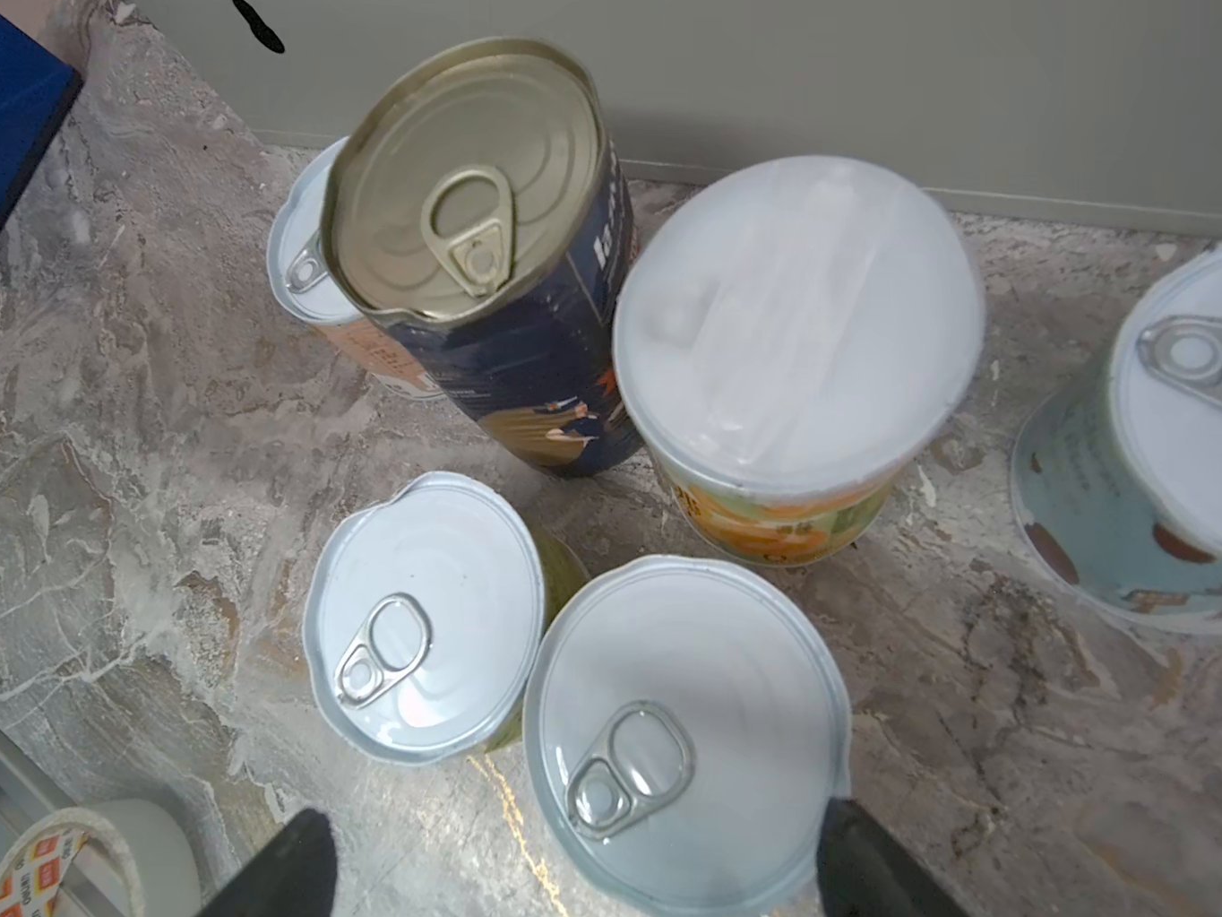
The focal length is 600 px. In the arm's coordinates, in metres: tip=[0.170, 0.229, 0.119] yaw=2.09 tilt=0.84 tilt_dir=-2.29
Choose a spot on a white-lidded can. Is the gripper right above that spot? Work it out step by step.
White-lidded can: pixel (305, 290)
Where the gripper would land: (629, 798)
Error right in the picture ≈ -0.111 m
Error up in the picture ≈ 0.151 m
Picture right, in the arm's axes = (cos(yaw), sin(yaw)) = (cos(2.09), sin(2.09)) = (-0.496, 0.868)
Picture up, in the arm's axes = (-sin(yaw), cos(yaw)) = (-0.868, -0.496)
Move = error right × picture right + error up × picture up = -0.111 × (-0.496, 0.868) + 0.151 × (-0.868, -0.496) = (-0.076, -0.171) m
Goal = tip + move = (0.170, 0.229) + (-0.076, -0.171) = (0.094, 0.058) m
Distance to move = √((-0.076)² + (-0.171)²) = 0.187 m
Lined up (within 0.02 m)? 0.187 ≥ 0.02, so no
